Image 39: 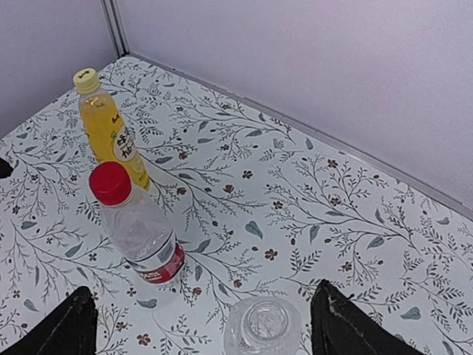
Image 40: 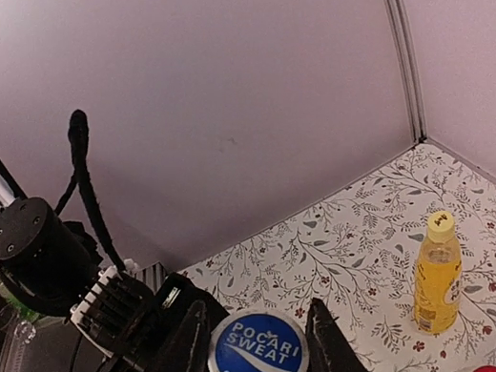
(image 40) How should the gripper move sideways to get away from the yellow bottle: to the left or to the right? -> Left.
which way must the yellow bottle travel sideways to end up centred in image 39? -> Right.
